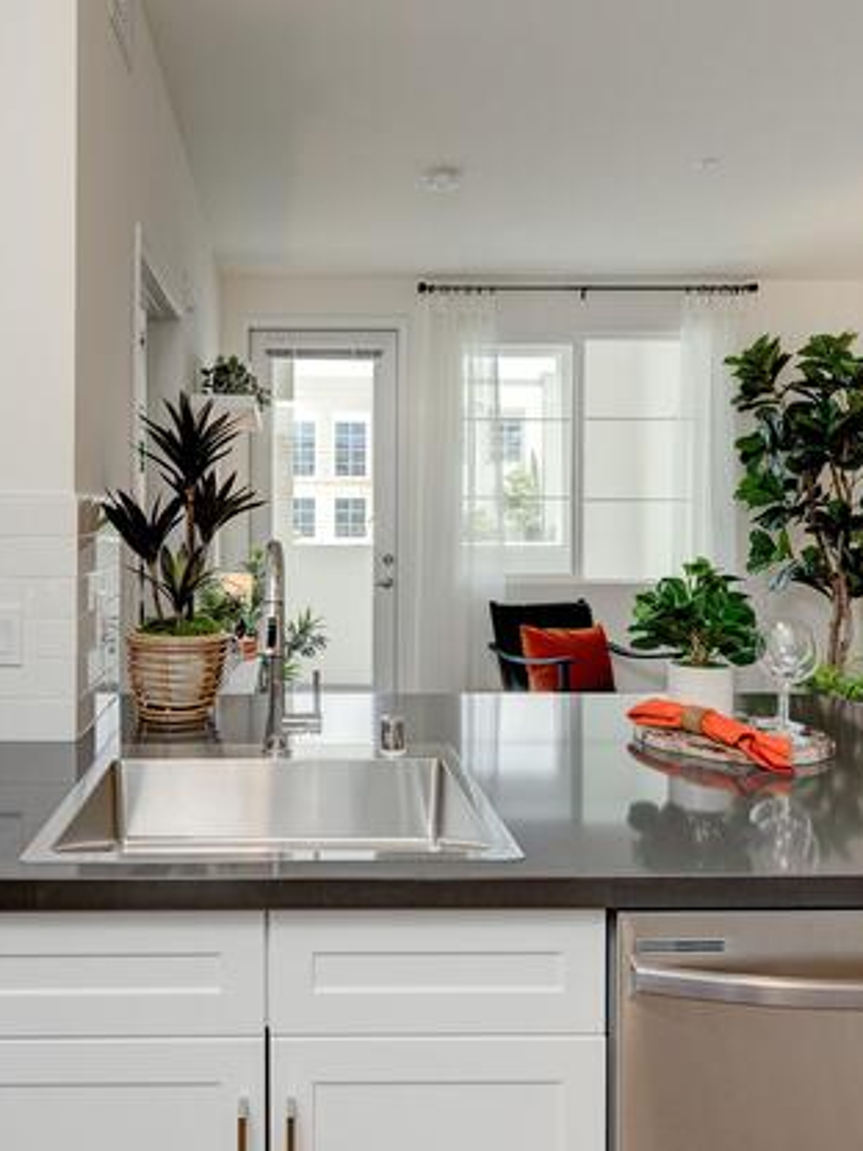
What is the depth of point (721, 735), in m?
1.595
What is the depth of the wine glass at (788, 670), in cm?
177.3
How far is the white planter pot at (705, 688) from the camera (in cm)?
190.9
